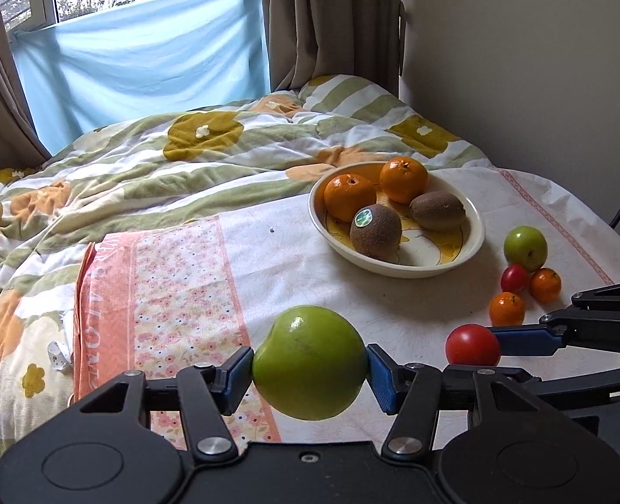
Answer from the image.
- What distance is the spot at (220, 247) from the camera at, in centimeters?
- 35.4 cm
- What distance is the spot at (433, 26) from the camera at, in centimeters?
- 103.8 cm
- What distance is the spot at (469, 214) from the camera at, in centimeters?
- 35.1 cm
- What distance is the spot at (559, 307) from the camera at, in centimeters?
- 28.0 cm
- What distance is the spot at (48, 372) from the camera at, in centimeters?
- 40.6 cm
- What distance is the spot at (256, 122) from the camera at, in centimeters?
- 89.6 cm
